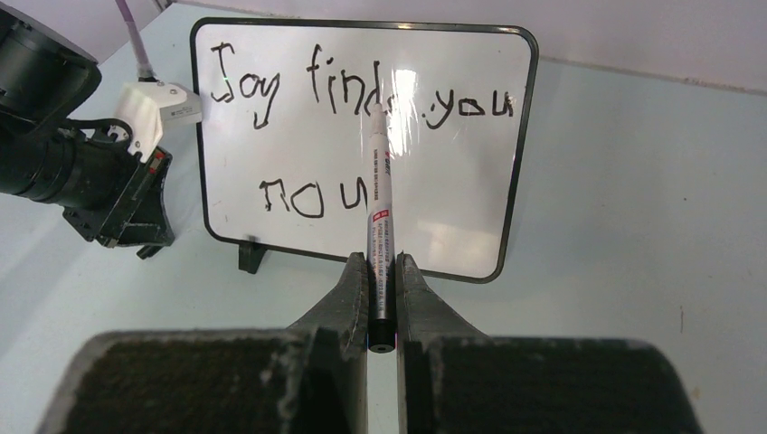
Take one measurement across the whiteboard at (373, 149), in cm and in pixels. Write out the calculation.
Real size ≈ 29.7 cm
Edge pixels: (198, 142), (521, 155)
Size in the image = √((521 − 198)² + (155 − 142)²) = 323 px
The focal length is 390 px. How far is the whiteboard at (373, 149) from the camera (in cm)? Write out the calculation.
Distance = focal length × real size ÷ size in the image = 390 × 29.7 ÷ 323 = 35.9 cm
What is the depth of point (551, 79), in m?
0.514
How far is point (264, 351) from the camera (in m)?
0.034
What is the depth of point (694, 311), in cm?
33.6
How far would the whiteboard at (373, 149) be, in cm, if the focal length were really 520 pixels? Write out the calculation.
Distance = focal length × real size ÷ size in the image = 520 × 29.7 ÷ 323 = 47.8 cm
